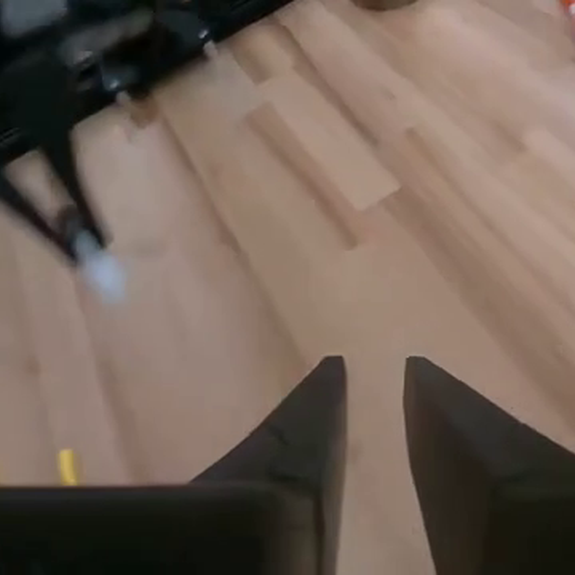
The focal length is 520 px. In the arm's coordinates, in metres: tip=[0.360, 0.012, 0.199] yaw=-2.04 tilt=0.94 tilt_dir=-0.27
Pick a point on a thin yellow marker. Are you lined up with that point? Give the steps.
Thin yellow marker: at (67, 457)
Spot straight below the gripper: (446, 520)
Offset right in the picture ≈ -0.249 m
Offset up in the picture ≈ 0.045 m
Picture right, in the arm's axes = (cos(yaw), sin(yaw)) = (cos(-2.04), sin(-2.04)) = (-0.452, -0.892)
Picture up, in the arm's axes = (-sin(yaw), cos(yaw)) = (0.892, -0.452)
Move = offset right * picture right + offset up * picture up = -0.249 * (-0.452, -0.892) + 0.045 * (0.892, -0.452) = (0.153, 0.202) m
New position = tip + move = (0.360, 0.012) + (0.153, 0.202) = (0.513, 0.214) m
Length of the move = sqrt(0.153^2 + 0.202^2) = 0.253 m
Lined up (within 0.02 m)? 0.253 >= 0.02, so no
